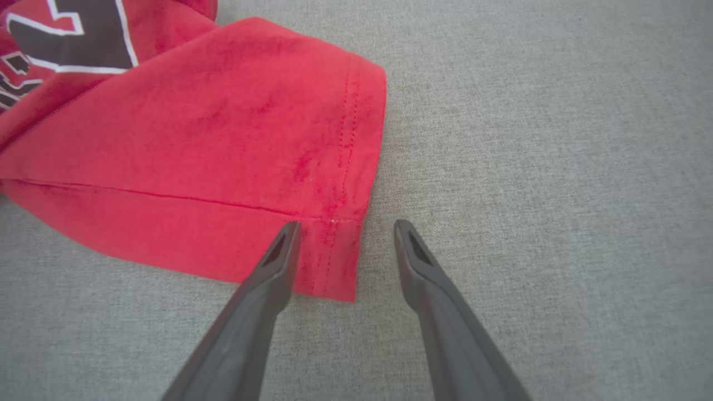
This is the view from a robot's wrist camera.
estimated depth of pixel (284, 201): 5.1 inches
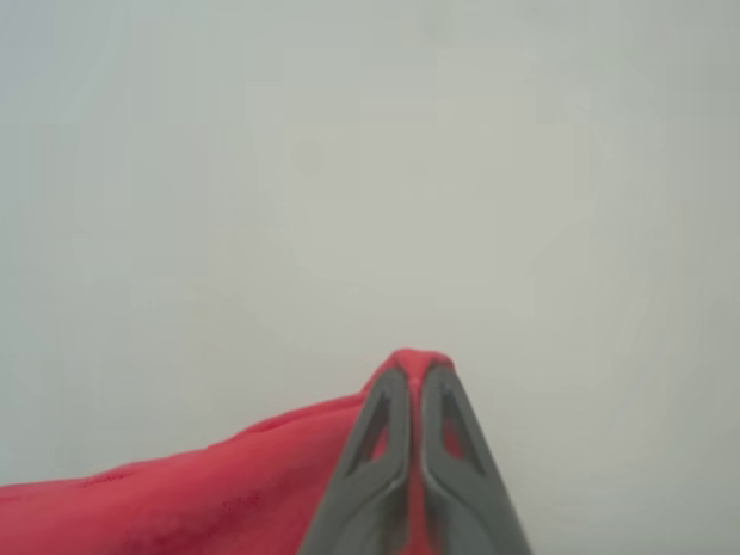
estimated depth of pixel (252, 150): 22.7 inches
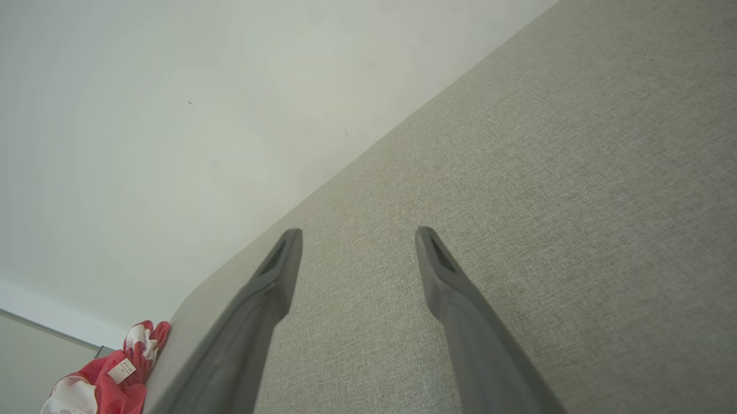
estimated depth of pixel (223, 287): 18.5 inches
